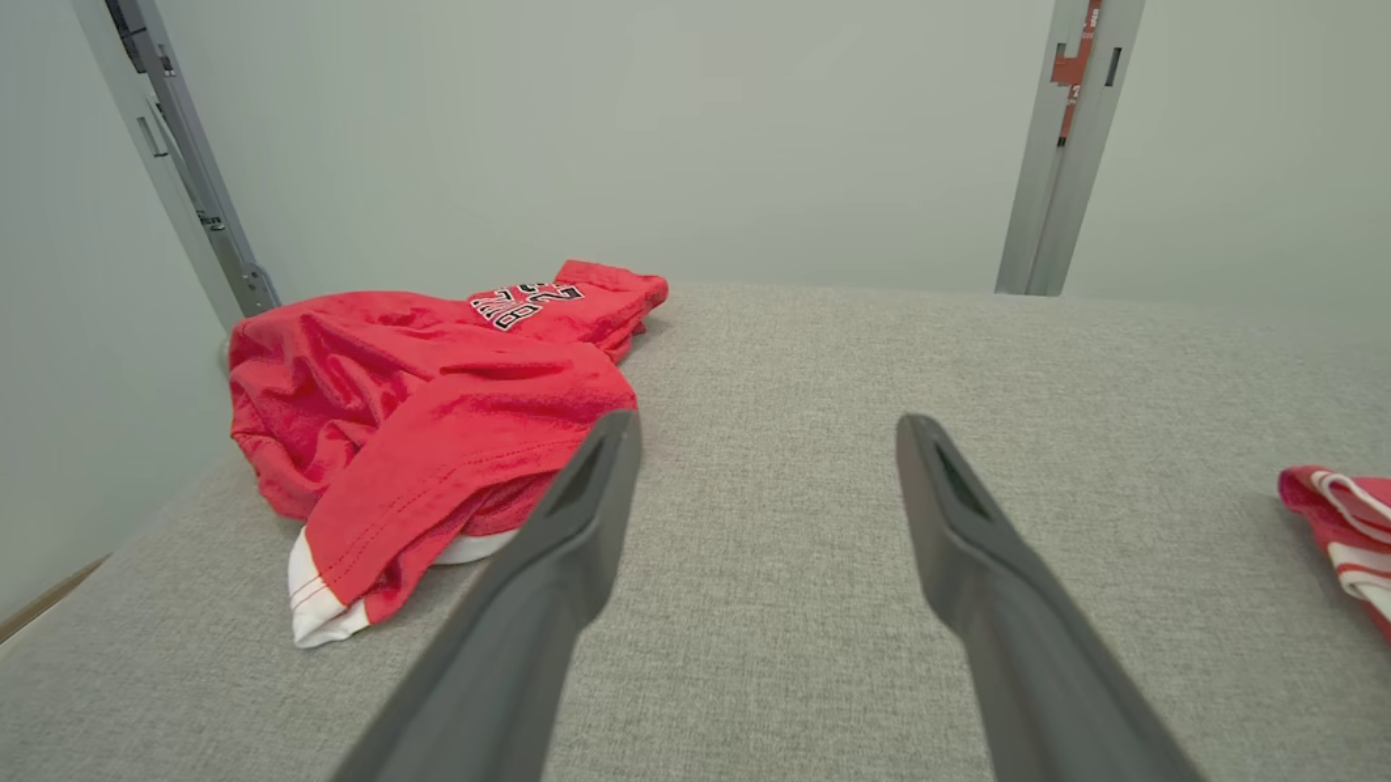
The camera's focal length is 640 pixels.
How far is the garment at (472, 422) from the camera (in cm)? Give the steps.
Actual size ≈ 15.1 cm
Edges: (259, 488), (622, 376)
Apparent size = √((622 − 259)² + (488 − 376)²) = 380 px
Depth = focal length × actual size / apparent size = 640 × 15.1 / 380 = 25.4 cm
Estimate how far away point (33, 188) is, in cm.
46.5
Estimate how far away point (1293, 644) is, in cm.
20.2
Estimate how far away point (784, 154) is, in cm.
68.6
